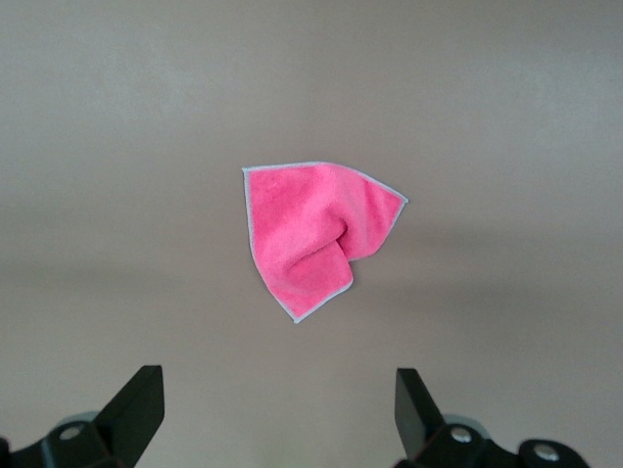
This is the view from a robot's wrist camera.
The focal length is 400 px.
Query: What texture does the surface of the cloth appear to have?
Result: The cloth appears to have a soft, fuzzy texture.
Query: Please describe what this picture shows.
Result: The picture shows a crumpled pink cloth with a pale bluish-grey border lying on a plain greyish surface, with two dark gripper fingers visible at the lower edge.
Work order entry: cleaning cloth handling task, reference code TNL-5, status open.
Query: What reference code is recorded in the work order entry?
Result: The recorded reference code is TNL-5.
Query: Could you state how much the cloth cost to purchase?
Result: The price of the cloth cannot be determined from the photo.
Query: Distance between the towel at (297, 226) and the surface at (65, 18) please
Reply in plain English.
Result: I'd say 387 millimetres.
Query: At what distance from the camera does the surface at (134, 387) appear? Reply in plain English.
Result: About 130 millimetres.
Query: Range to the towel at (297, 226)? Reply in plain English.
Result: It's about 528 millimetres away.
